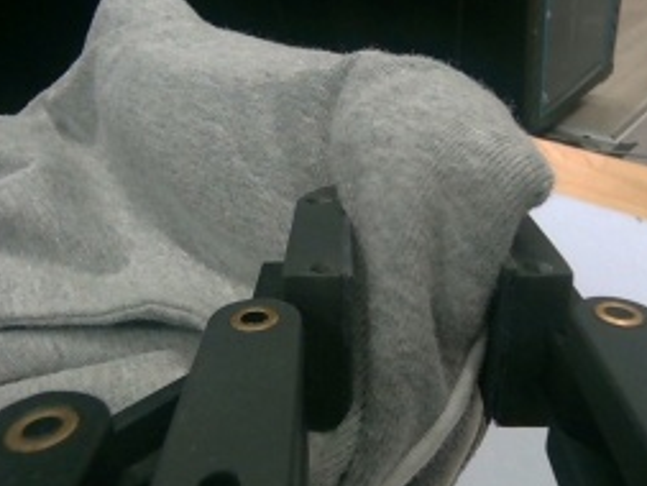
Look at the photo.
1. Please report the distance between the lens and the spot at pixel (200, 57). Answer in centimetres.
Around 14.8 cm.
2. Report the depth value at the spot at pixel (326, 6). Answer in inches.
Approximately 59.6 in.
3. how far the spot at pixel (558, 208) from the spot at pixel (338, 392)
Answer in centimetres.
My estimate is 35.8 cm.
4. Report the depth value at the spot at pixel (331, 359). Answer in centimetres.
Roughly 8.1 cm.
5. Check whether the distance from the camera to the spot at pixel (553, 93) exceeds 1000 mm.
Yes
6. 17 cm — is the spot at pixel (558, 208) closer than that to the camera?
No
